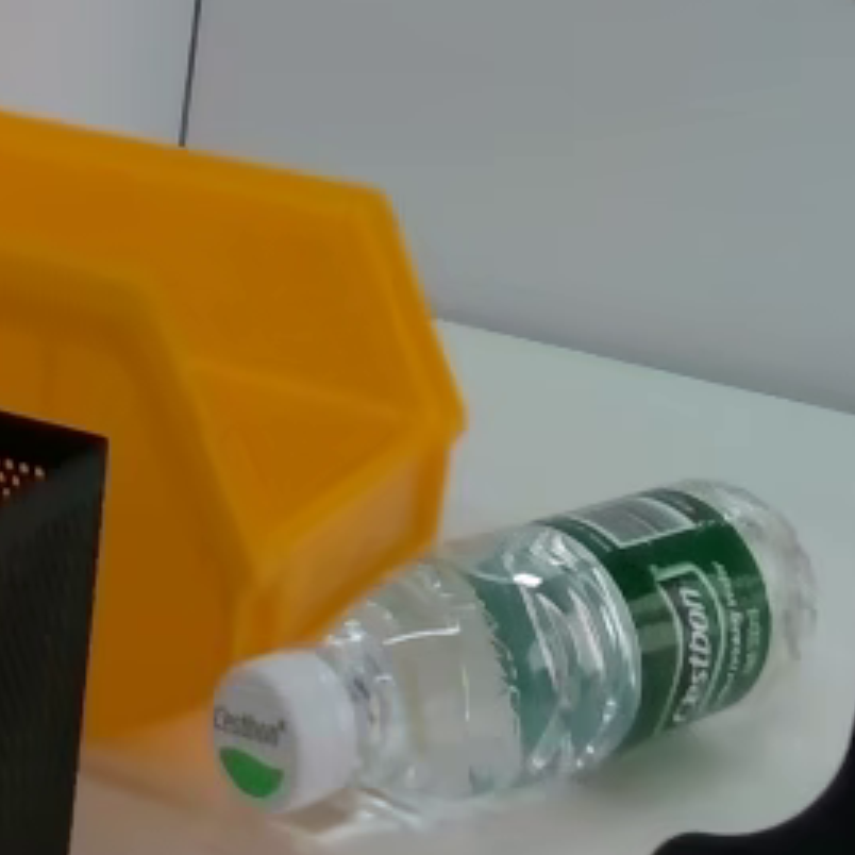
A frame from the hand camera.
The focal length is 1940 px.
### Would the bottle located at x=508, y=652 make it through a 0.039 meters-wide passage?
No

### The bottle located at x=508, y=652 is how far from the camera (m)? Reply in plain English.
I'd estimate 0.440 meters.

